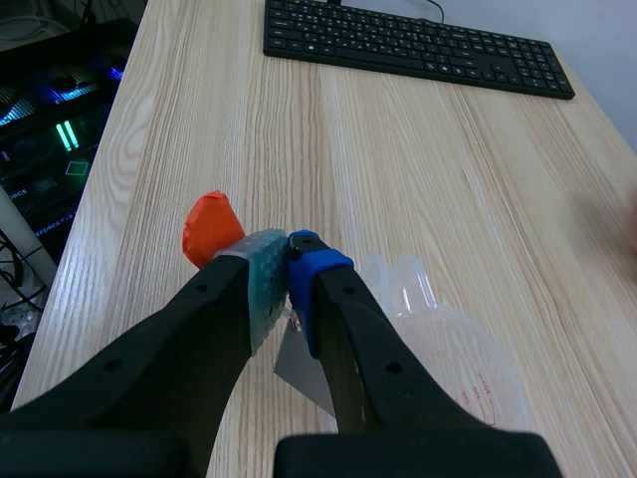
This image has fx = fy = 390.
camera range to point column 441, row 63: 0.48 m
the keyboard at pixel column 419, row 45 z distance from camera: 0.49 m
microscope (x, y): No microscope in this image
farther item, the counter at pixel column 398, row 149 vs point column 132, row 311: The counter at pixel column 398, row 149
